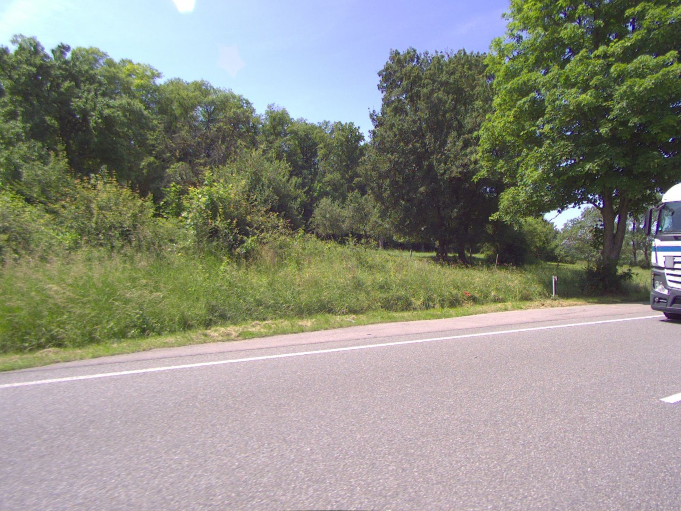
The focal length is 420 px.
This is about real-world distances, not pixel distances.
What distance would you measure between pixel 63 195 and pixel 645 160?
789 inches

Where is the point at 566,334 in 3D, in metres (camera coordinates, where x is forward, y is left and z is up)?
(8.45, -4.52, -1.53)

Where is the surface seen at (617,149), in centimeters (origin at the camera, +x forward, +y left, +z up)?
(1687, -1102, 404)

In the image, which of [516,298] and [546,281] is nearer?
[516,298]

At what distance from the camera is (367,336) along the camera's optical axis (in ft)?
25.2

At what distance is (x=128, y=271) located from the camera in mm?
10292

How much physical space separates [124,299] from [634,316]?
13035mm

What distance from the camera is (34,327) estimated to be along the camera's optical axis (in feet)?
26.8

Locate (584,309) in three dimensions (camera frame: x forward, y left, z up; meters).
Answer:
(12.69, -7.31, -1.56)

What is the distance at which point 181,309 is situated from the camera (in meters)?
9.94

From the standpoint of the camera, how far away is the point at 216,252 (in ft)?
45.4

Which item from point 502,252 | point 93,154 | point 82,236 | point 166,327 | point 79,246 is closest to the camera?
point 166,327

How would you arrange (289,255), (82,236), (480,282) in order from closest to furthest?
1. (82,236)
2. (289,255)
3. (480,282)

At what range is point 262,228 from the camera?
617 inches

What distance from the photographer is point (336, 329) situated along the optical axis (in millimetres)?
8444

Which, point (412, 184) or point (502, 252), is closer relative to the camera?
point (412, 184)

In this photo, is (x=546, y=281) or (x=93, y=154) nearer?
(x=546, y=281)

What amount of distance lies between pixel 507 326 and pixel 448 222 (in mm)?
24251

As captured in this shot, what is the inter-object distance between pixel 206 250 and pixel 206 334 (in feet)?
20.5

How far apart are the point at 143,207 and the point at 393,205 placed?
18.9 m

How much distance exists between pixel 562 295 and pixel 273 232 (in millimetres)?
13234

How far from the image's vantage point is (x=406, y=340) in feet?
24.5

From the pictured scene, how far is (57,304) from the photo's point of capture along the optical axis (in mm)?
8734
